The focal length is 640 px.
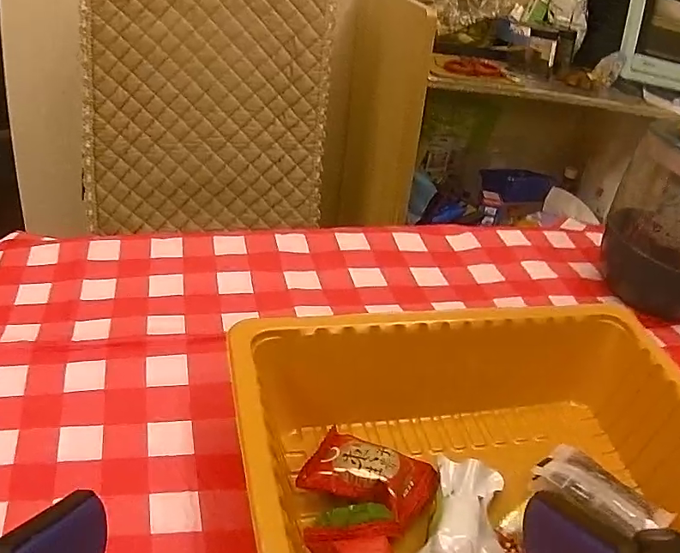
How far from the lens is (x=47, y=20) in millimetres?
1129

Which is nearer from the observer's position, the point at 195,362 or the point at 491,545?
the point at 491,545

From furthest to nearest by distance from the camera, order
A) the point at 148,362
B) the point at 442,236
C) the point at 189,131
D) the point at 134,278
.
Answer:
the point at 189,131
the point at 442,236
the point at 134,278
the point at 148,362

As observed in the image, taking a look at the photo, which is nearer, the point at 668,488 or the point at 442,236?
the point at 668,488

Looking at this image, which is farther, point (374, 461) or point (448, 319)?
point (448, 319)

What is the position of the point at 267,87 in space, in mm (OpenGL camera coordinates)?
(-123, 331, -1081)

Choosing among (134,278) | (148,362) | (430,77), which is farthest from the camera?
(430,77)

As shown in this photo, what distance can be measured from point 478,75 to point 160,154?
21.87 inches

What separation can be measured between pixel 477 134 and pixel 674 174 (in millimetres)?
955

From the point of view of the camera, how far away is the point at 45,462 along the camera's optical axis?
1.099 feet

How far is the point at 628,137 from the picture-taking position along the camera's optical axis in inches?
49.09

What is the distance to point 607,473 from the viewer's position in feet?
1.139

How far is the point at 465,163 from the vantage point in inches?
55.32

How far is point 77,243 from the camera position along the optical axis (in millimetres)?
535

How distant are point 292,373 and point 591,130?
1.253 meters

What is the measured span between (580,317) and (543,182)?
3.151ft

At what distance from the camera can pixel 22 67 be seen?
3.827 feet

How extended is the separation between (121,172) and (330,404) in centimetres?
82.8

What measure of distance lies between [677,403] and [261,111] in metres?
0.899

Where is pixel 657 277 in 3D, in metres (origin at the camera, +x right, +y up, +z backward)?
(0.277, 0.004, -0.512)

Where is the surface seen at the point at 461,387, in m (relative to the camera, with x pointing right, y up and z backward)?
(0.079, -0.070, -0.402)

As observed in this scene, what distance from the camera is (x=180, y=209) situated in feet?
3.721

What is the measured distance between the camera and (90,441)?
1.159 feet
